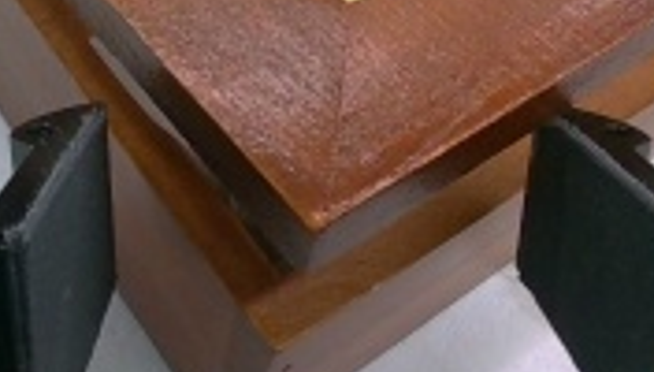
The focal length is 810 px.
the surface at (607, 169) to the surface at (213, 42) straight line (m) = 0.043
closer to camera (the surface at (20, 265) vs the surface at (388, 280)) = surface at (20, 265)
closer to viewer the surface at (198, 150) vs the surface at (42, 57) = surface at (198, 150)
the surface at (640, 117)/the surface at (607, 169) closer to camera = surface at (607, 169)
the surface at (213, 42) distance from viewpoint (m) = 0.084
